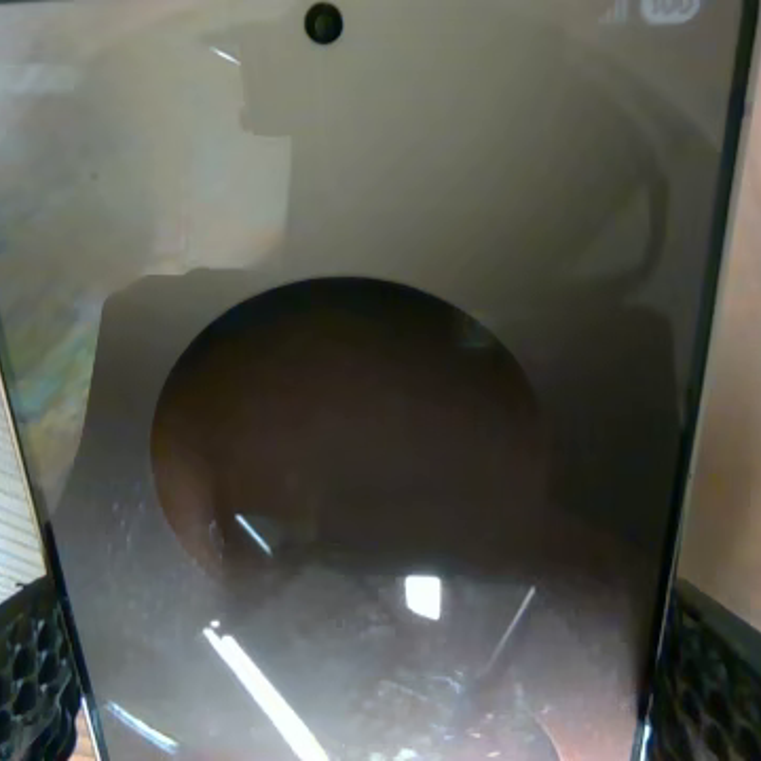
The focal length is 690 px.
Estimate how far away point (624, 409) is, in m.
0.08
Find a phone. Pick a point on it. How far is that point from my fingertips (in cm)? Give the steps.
Where the fingertips would meet: at (342, 624), depth ≈ 9.5 cm
Phone: at (347, 214), depth ≈ 7.0 cm
Forward = object depth - fingertip depth = 7.0 - 9.5 = -2.5 cm
Right of the fingertips ≈ 0.1 cm
Down from the fingertips ≈ -5.1 cm
Total distance = sqrt(forward^2 + right^2 + down^2) = sqrt((-2.5)^2 + 0.1^2 + (-5.1)^2) = 5.7 cm
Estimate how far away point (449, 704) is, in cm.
9.6
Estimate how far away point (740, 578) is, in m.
0.46
